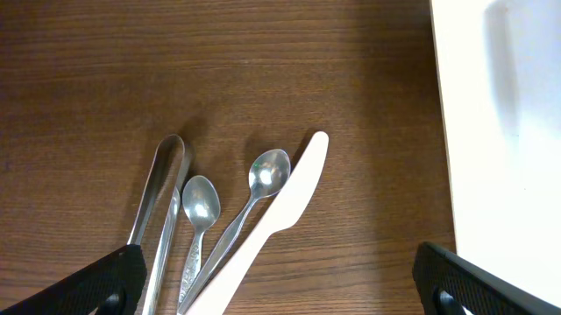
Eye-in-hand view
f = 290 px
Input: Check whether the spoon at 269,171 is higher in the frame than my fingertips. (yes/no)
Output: Yes.
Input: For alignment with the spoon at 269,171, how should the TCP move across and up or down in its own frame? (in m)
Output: To center the spoon at 269,171 on the tool axis, the gripper moves 0.007 meters to the left and 0.023 meters down.
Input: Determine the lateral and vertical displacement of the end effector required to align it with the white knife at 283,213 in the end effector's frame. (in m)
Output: Move the gripper 0.003 meters to the right and 0.056 meters down.
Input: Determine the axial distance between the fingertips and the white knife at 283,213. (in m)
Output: 0.098 meters more.
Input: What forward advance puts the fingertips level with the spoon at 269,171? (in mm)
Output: Roughly 102 millimeters ahead of the tips.
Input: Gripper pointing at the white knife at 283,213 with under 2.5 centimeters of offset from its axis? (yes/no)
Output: No
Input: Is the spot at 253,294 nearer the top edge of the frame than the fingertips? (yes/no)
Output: No.
